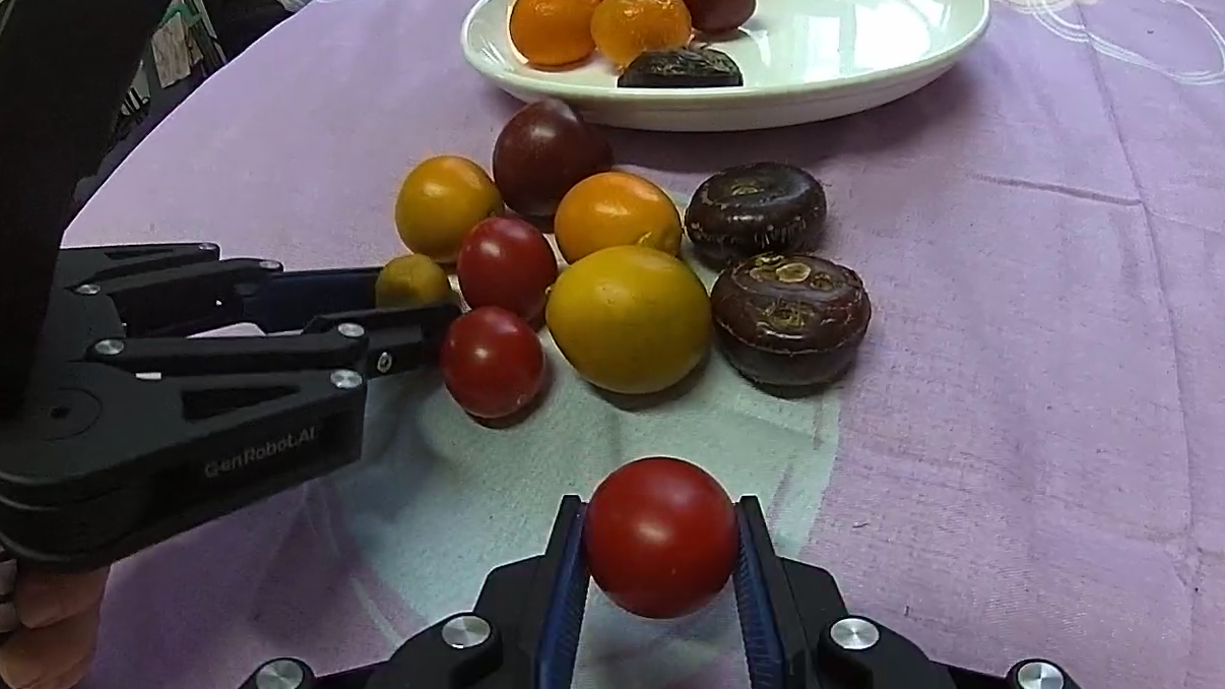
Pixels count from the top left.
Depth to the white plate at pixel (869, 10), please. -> Its depth is about 273 mm.
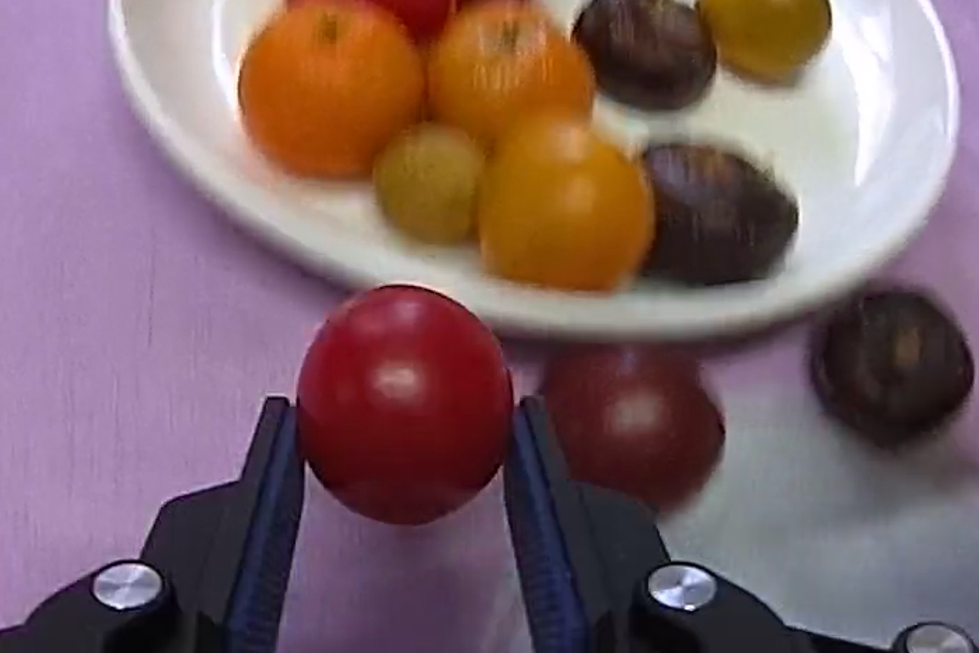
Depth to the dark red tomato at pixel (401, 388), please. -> Its depth is about 106 mm.
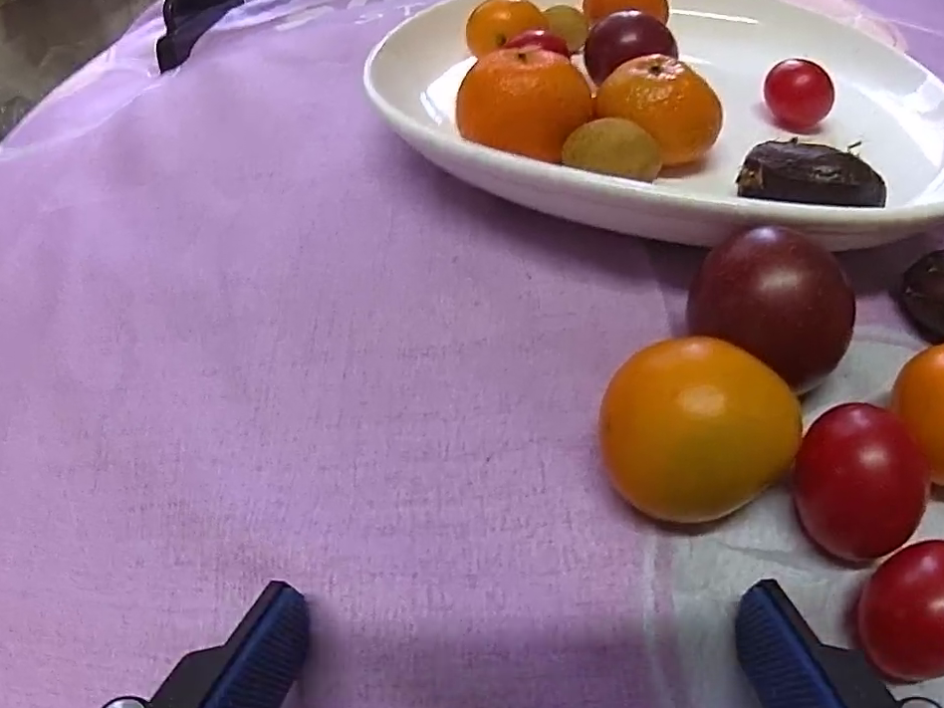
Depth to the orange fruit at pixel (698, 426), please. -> Its depth is about 108 mm.
